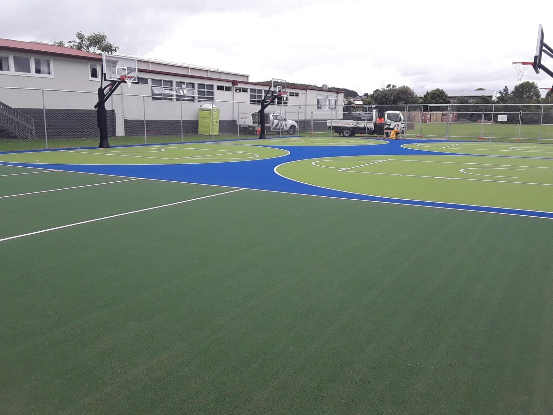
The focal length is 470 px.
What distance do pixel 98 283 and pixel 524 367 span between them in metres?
3.95

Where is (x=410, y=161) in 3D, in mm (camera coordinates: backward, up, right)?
(-17660, 1692, 4978)

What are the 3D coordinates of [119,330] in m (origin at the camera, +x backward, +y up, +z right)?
(-3.89, -1.01, -1.30)

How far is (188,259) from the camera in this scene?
18.7ft

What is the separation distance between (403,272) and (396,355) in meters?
1.87

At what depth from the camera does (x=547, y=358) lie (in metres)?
3.51

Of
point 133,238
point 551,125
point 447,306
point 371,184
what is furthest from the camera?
point 551,125

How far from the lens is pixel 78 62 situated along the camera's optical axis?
29.5 meters

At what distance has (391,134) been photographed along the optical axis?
34.5m

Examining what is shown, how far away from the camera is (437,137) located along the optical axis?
37.4 m

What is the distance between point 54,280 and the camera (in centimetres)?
498

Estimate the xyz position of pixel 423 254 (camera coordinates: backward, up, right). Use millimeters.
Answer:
(-5941, -585, 1846)

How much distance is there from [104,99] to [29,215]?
15.6 metres

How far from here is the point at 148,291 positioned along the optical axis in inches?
185

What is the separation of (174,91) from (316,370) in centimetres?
3402

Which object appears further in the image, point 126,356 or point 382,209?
point 382,209

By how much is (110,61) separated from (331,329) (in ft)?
73.9

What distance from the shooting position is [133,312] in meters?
4.22

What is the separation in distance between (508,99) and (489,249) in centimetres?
6260

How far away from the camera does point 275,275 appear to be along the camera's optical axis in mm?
5176

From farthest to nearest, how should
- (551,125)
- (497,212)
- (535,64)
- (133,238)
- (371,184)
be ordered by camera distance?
(551,125), (535,64), (371,184), (497,212), (133,238)

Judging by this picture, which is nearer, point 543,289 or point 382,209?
point 543,289

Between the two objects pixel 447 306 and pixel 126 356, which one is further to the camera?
pixel 447 306
